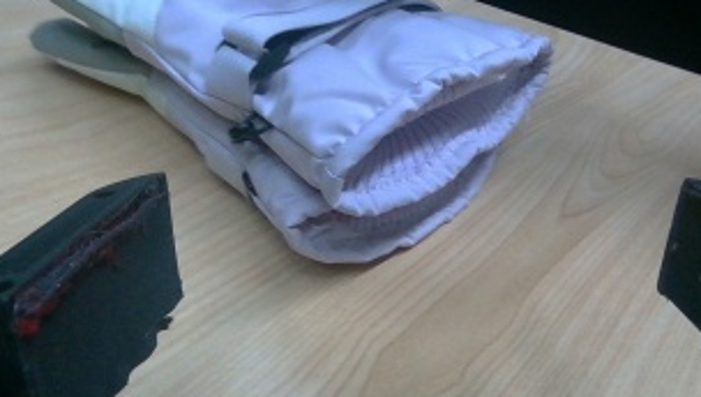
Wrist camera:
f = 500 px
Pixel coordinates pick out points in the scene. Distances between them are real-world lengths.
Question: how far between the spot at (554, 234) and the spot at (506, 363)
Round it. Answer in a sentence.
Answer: The segment joining the spot at (554, 234) and the spot at (506, 363) has a length of 0.07 m.

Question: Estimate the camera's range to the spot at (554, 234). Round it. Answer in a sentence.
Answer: The spot at (554, 234) sits 0.20 m from the camera.

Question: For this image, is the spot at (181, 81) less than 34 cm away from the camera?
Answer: yes

